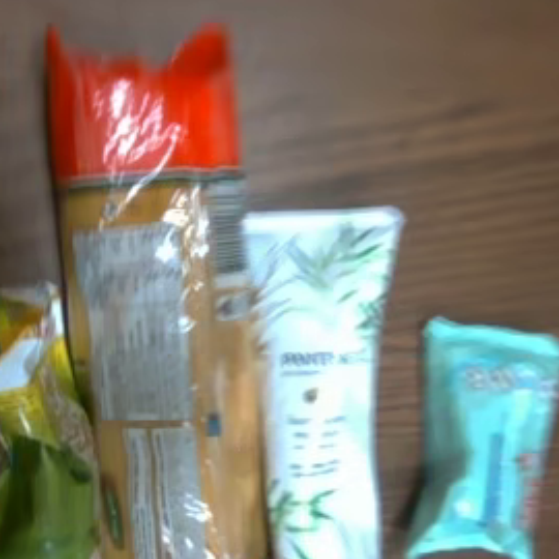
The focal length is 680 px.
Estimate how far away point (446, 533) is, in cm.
34.2
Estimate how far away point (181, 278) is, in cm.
27.6
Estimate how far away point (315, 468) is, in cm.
30.2
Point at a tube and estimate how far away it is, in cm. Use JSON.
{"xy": [319, 249], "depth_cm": 31.0}
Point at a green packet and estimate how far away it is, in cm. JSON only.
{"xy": [495, 369], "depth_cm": 34.8}
